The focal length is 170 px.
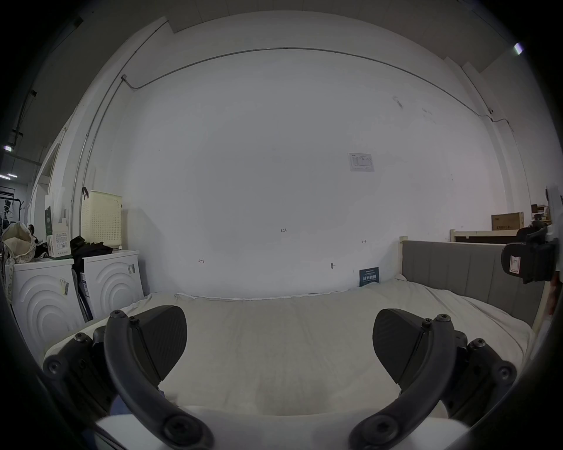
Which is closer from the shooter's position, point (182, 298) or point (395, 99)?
point (182, 298)

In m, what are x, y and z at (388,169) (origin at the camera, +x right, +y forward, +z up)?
(0.918, 1.201, 0.487)

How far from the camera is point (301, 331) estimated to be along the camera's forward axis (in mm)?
628

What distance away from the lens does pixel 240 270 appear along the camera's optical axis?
116.6 cm

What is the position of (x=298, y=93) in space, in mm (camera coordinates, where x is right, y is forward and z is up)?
(152, 1224, 1218)

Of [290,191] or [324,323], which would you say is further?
[290,191]

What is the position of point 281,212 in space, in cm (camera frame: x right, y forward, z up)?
(0.0, 118.5, 9.3)

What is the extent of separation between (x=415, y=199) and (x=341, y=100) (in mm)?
1148

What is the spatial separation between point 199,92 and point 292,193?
58.47 inches

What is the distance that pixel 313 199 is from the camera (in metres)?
1.190

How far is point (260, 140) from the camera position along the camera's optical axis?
3.951 ft

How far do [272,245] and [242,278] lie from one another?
33.1 centimetres

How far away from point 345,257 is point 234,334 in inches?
35.96

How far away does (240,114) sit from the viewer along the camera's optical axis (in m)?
1.216

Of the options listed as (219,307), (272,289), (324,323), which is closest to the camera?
(324,323)

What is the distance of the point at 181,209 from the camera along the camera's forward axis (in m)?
1.188

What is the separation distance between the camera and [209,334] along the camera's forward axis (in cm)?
59.4

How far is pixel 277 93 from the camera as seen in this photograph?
1.224m

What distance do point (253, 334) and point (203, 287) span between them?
28.86 inches

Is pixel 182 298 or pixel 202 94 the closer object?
pixel 182 298

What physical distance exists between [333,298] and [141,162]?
2.077 m

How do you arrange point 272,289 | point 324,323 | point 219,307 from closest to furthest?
point 324,323 → point 219,307 → point 272,289

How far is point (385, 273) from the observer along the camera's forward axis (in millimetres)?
1160
